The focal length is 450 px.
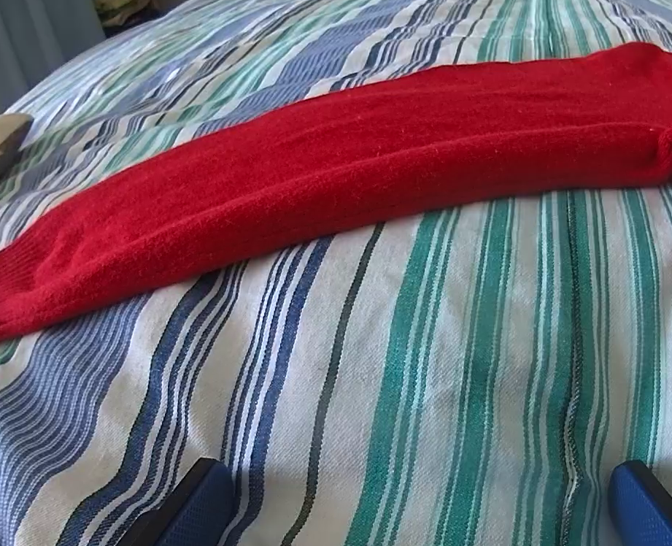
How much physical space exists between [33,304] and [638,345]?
0.706 feet

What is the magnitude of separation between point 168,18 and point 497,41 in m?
0.859

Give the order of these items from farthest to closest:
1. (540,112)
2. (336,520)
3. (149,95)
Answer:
(149,95), (540,112), (336,520)

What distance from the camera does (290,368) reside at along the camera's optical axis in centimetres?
11.3

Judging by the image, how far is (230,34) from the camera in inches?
18.18

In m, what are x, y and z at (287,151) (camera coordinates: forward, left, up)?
(0.178, 0.021, 0.049)

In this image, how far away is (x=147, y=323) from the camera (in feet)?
0.457

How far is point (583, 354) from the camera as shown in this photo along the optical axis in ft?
0.312

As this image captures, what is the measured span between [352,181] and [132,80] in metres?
0.402

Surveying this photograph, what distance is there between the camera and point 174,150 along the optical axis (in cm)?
20.5

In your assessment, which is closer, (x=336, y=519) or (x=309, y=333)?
(x=336, y=519)

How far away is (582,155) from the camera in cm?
13.7

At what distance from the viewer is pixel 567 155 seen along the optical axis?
0.137 metres

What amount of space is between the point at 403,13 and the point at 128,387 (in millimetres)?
382

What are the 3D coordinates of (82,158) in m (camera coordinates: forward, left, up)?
(0.275, 0.182, 0.085)

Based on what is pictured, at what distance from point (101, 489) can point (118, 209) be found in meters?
0.124

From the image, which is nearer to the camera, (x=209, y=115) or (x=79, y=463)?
(x=79, y=463)

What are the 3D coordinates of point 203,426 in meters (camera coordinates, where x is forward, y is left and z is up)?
(0.107, 0.035, -0.038)

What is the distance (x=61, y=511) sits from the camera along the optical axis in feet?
0.305

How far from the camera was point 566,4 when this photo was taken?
37.2 cm

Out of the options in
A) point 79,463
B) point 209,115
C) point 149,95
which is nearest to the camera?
point 79,463

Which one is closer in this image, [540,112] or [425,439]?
[425,439]

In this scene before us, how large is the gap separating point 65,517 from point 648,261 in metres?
0.181
